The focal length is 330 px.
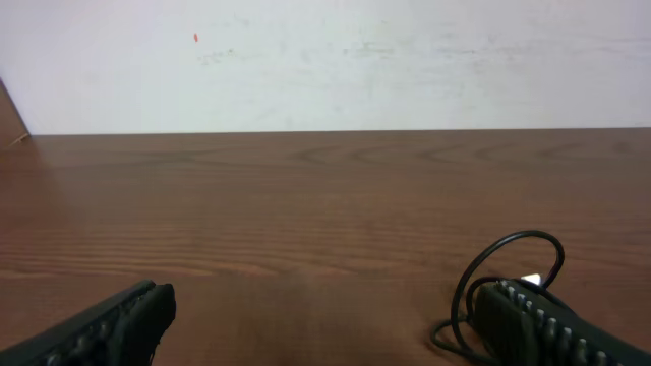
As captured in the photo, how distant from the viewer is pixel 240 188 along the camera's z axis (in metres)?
0.456

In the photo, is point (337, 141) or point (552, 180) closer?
point (552, 180)

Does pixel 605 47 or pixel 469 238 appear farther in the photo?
pixel 605 47

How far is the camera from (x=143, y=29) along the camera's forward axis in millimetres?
529

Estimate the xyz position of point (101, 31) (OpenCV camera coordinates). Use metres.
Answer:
(-0.368, -0.248, 0.531)

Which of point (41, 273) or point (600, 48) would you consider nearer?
point (41, 273)

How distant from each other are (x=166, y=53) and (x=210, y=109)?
0.367ft

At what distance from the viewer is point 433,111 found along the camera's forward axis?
60.0cm

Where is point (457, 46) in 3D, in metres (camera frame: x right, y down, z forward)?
(0.214, -0.227, 0.544)

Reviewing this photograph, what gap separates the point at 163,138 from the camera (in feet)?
1.982

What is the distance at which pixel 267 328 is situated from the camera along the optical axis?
273 mm

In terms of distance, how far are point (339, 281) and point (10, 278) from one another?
1.062ft

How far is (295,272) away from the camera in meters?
0.325

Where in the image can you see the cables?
(531, 234)

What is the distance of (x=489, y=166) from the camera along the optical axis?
1.639ft

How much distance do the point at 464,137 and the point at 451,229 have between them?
267 millimetres

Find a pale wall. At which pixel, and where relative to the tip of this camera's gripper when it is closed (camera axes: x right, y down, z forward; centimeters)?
(326, 61), offset (-0.2, -23.9, 46.0)

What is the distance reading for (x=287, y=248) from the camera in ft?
1.160
